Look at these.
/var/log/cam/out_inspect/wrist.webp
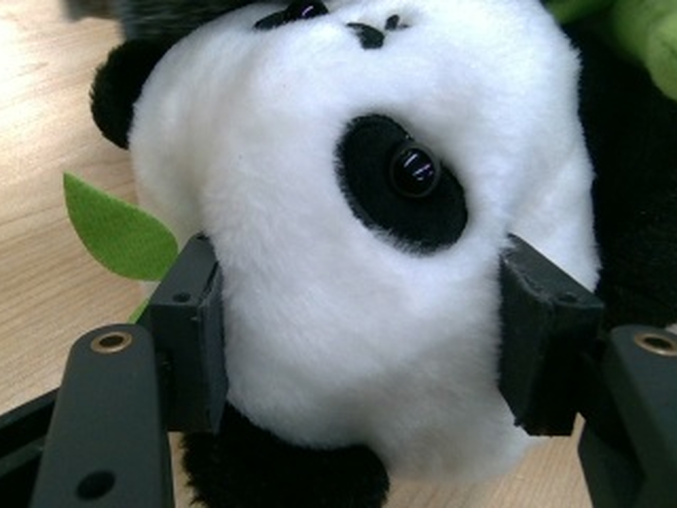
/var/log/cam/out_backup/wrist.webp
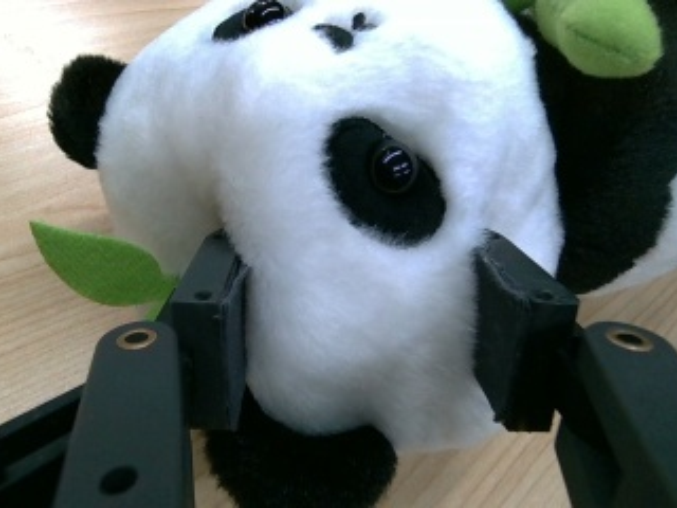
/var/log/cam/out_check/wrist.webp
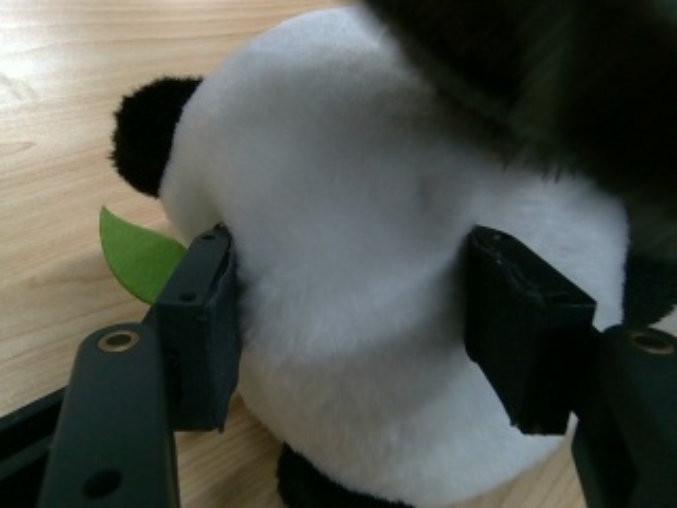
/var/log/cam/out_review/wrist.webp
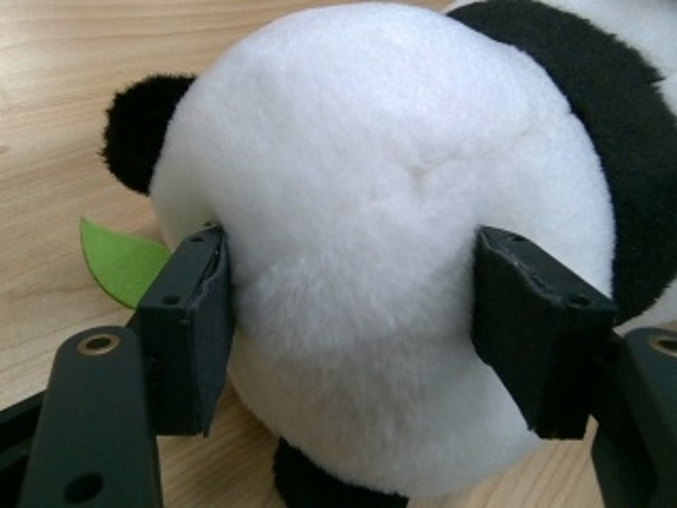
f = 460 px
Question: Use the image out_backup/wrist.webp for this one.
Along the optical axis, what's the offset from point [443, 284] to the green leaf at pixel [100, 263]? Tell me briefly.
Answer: 2.2 centimetres behind.

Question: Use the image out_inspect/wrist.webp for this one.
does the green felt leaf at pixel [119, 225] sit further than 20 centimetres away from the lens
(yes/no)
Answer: no

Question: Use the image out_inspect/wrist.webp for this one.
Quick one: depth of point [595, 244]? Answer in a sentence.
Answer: The camera is 10.1 centimetres from point [595, 244].

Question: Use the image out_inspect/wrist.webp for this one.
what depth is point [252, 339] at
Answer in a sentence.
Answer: That's 7.7 centimetres.

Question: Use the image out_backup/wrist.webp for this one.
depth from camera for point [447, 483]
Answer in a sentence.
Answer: It's 14.9 centimetres away.

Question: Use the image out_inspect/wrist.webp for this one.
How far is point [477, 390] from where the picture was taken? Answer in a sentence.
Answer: It's 8.2 centimetres away.

